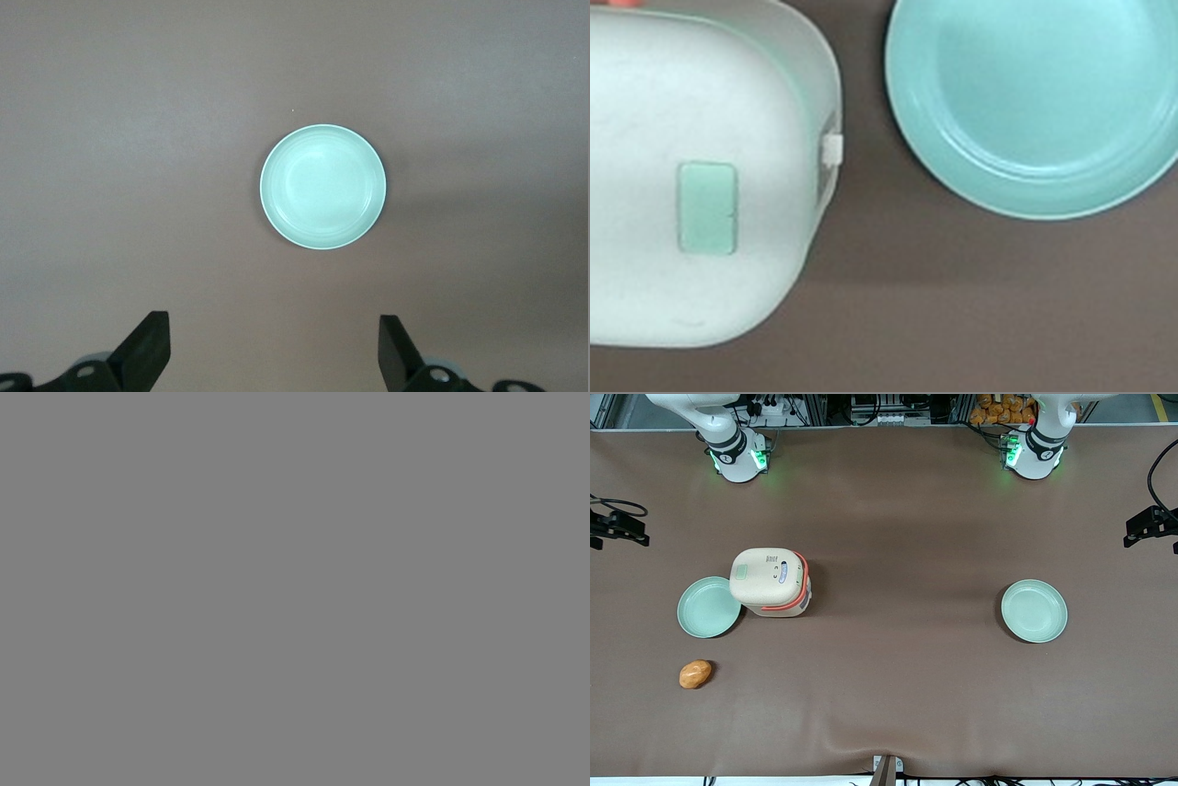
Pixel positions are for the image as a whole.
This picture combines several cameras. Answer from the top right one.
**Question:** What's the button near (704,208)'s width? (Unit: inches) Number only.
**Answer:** 1.0

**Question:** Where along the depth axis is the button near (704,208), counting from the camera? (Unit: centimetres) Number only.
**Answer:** 41.1

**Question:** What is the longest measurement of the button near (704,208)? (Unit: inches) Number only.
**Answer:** 1.6

